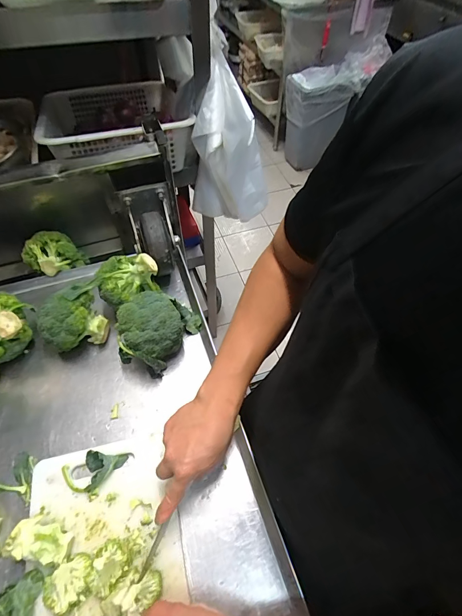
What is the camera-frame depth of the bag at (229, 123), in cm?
80.6
